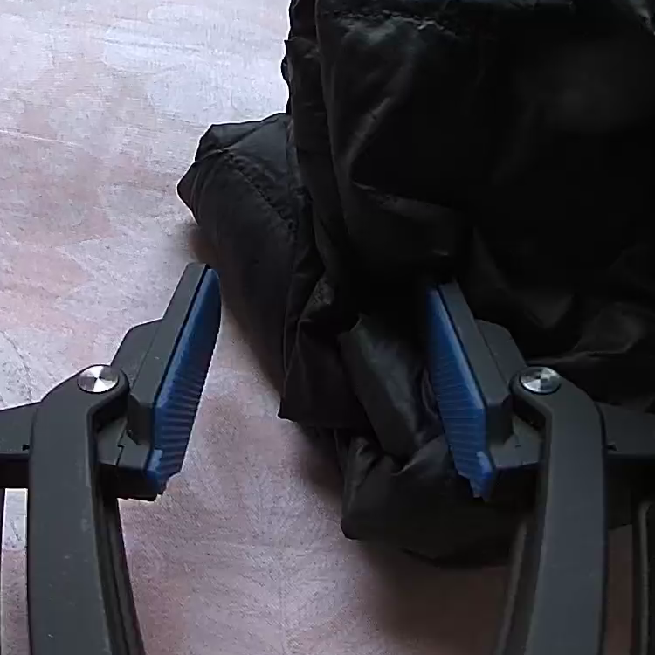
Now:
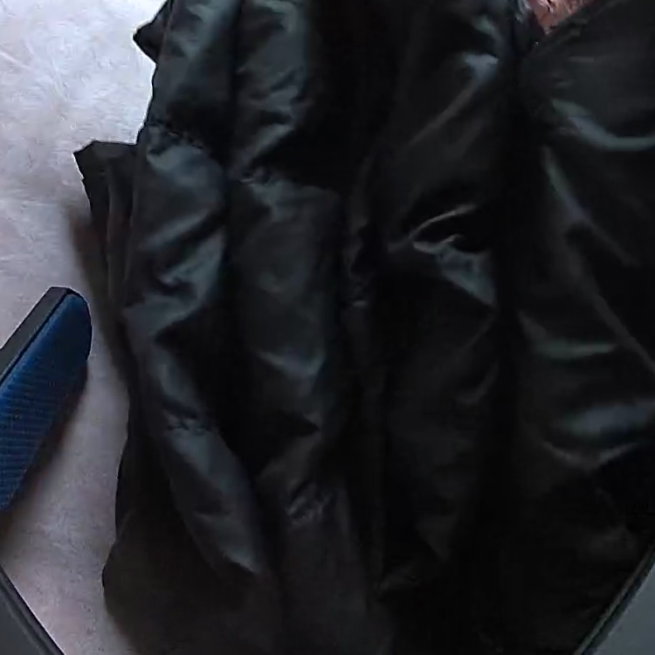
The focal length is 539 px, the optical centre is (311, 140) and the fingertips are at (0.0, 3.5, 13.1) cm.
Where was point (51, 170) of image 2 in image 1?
[98, 213]
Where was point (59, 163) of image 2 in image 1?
[104, 205]
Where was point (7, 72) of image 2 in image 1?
[40, 150]
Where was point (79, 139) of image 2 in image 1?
[114, 180]
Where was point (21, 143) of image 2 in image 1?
[66, 200]
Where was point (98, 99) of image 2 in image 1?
[123, 145]
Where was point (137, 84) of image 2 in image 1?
[155, 122]
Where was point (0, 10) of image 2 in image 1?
[20, 104]
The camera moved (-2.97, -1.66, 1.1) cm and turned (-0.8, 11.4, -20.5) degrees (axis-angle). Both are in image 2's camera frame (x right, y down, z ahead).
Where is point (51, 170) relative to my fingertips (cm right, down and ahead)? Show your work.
In image 1: (98, 213)
Lens distortion: significant, but it mostly cancels in the depth
Corrected for the turn = (98, 213) rotated by (0.8, -11.4, 20.5) degrees = (-49, 105)
Shift in x = -49 - 51 = -100 px
Pixels from centre = -49 - 311 = -360 px
Depth = (focal length · move right - pixels from centre · move ahead) / shift = (539 · (-2.97) - (-360) · 1.1) / (-100) = (-1600.83 - (-396)) / (-100) = -1204.83 / (-100) = 12.0 cm
Right of the camera ≈ -6.3 cm
Down from the camera ≈ 0.7 cm
From the fingertips = (right, down, depth) - fingertips = (-6.3, 0.7, 12.0) - (0.0, 3.5, 13.1) = (-6.3, -2.8, -1.1) cm
Between the fingers? no
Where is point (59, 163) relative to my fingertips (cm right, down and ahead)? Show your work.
In image 1: (104, 205)
Lens distortion: significant, but it mostly cancels in the depth
Corrected for the turn = (104, 205) rotated by (0.8, -11.4, 20.5) degrees = (-39, 99)
Shift in x = -39 - 59 = -98 px
Pixels from centre = -39 - 311 = -350 px
Depth = (focal length · move right - pixels from centre · move ahead) / shift = (539 · (-2.97) - (-350) · 1.1) / (-98) = (-1600.83 - (-385)) / (-98) = -1215.83 / (-98) = 12.4 cm
Right of the camera ≈ -6.3 cm
Down from the camera ≈ 0.6 cm
From the fingertips = (right, down, depth) - fingertips = (-6.3, 0.6, 12.4) - (0.0, 3.5, 13.1) = (-6.3, -2.9, -0.7) cm
Between the fingers? no
